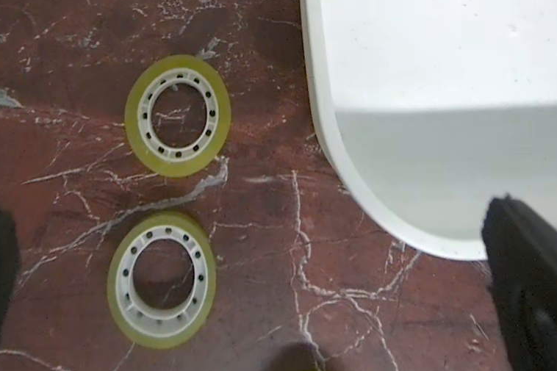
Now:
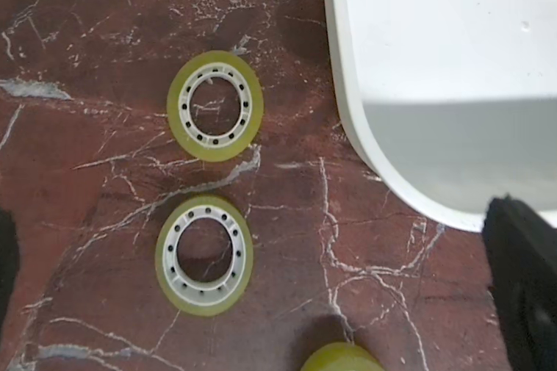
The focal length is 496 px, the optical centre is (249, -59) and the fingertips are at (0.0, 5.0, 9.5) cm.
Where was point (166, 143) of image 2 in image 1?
[124, 156]
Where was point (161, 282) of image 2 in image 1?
[113, 311]
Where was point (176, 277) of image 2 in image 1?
[131, 305]
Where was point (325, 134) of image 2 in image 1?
[298, 146]
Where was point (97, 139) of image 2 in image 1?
[48, 151]
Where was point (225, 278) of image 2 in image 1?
[186, 305]
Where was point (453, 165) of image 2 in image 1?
[434, 180]
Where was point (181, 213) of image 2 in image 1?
[139, 233]
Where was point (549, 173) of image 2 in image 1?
[537, 187]
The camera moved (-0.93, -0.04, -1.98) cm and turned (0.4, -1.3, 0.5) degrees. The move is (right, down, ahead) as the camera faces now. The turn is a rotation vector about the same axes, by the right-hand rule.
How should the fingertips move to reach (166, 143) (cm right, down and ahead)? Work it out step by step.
Same point in image 1: (124, 156)
Lens distortion: small
Corrected for the turn = (124, 156) rotated by (-0.4, 1.3, -0.5) degrees = (137, 160)
Parallax in x = 137 - 166 = -29 px
Pixels from centre = 137 - 249 = -112 px
Depth = (focal length × move right - pixels from centre × move ahead) / parallax = (496 × (-0.93) - (-112) × (-1.98)) / (-29) = (-461.28 - 221.76) / (-29) = -683.04 / (-29) = 23.6 cm
Right of the camera ≈ -4.0 cm
Down from the camera ≈ 9.0 cm
From the fingertips = (right, down, depth) - fingertips = (-4.0, 9.0, 23.6) - (0.0, 5.0, 9.5) = (-4.0, 4.0, 14.1) cm
Is that point where the fingertips would close? no
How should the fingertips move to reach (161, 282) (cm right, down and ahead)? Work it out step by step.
Same point in image 1: (113, 311)
Lens distortion: small
Corrected for the turn = (113, 311) rotated by (-0.4, 1.3, -0.5) degrees = (128, 315)
Parallax in x = 128 - 161 = -33 px
Pixels from centre = 128 - 249 = -121 px
Depth = (focal length × move right - pixels from centre × move ahead) / parallax = (496 × (-0.93) - (-121) × (-1.98)) / (-33) = (-461.28 - 239.58) / (-33) = -700.86 / (-33) = 21.2 cm
Right of the camera ≈ -3.8 cm
Down from the camera ≈ 13.7 cm
From the fingertips = (right, down, depth) - fingertips = (-3.8, 13.7, 21.2) - (0.0, 5.0, 9.5) = (-3.8, 8.7, 11.7) cm
Is that point where the fingertips would close? no
